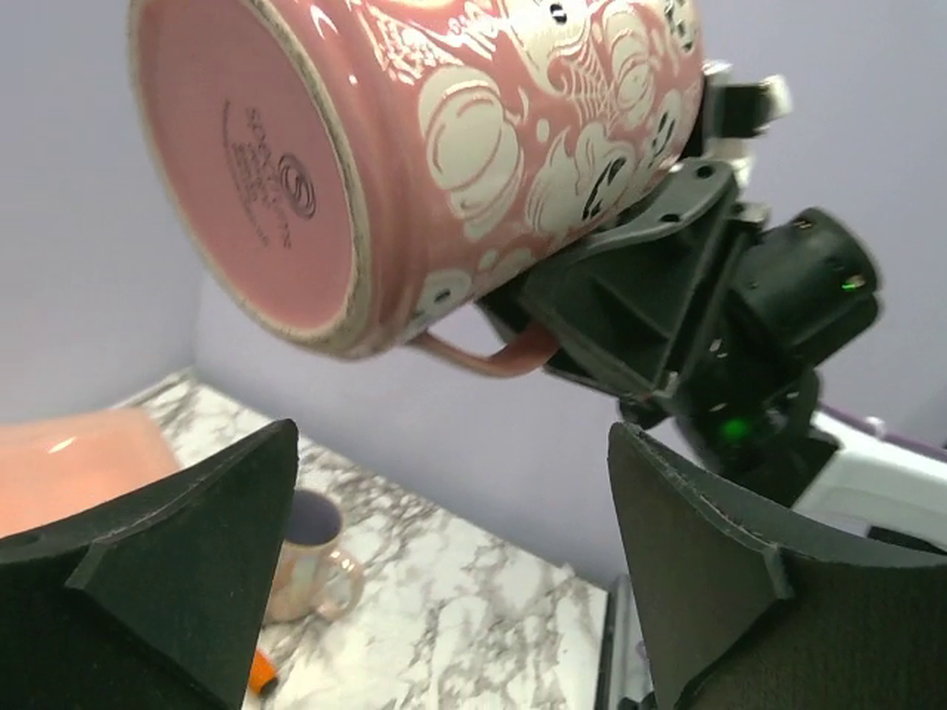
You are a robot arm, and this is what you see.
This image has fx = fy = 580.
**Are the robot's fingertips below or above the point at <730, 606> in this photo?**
Above

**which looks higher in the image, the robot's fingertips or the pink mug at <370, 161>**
The pink mug at <370, 161>

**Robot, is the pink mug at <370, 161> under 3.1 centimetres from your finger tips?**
No

